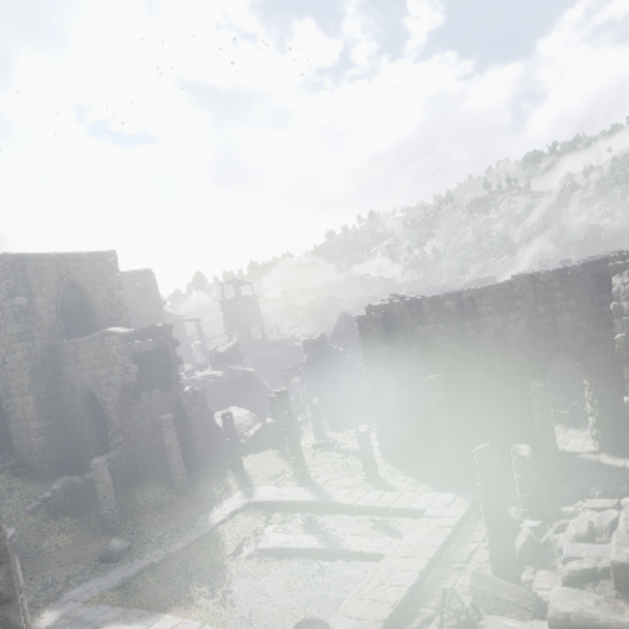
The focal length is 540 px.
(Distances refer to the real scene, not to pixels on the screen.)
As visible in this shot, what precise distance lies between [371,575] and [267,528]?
671 cm

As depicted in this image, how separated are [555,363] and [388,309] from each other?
11704mm

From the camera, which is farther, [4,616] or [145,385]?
[145,385]

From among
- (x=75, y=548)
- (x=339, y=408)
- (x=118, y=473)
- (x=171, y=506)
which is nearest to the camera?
(x=75, y=548)

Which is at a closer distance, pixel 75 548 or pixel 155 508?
pixel 75 548

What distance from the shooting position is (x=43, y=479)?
24.8 m

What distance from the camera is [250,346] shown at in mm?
61135

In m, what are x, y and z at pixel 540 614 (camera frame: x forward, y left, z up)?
(10.52, -4.59, -6.12)

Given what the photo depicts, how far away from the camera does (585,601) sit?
448cm

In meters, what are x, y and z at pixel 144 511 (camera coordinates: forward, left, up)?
(20.60, 6.55, -7.70)

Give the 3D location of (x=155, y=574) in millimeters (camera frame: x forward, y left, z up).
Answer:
(16145, 4812, -7969)

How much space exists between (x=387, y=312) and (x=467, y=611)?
14156 mm

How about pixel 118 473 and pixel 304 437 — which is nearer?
pixel 118 473

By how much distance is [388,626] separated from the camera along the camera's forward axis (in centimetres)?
1106

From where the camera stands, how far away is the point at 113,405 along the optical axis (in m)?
23.6

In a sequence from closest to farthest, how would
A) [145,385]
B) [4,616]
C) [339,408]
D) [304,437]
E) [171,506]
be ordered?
[4,616] → [171,506] → [145,385] → [304,437] → [339,408]

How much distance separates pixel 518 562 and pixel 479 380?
947 centimetres

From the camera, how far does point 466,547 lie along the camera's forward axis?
554 inches

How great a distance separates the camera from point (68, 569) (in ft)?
55.1

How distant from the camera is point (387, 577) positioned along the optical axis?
12.6m

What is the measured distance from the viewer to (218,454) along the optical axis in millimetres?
27638

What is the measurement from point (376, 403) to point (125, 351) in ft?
35.9

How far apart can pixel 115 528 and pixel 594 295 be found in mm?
18919
